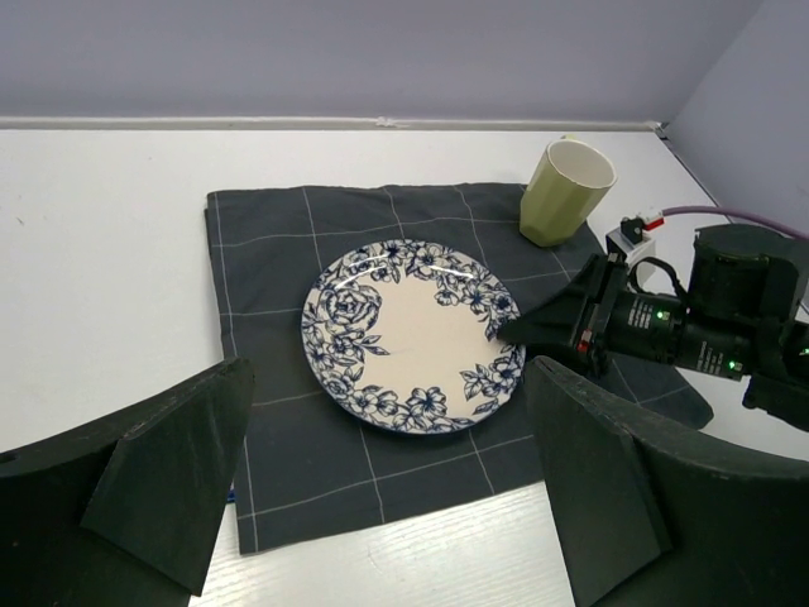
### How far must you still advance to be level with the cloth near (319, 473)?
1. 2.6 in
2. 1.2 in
1

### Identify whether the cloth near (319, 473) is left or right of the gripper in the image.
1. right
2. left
2

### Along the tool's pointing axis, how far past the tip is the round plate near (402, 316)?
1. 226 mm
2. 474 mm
1

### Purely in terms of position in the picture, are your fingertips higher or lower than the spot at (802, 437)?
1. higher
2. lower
1

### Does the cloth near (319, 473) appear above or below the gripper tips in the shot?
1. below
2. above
1

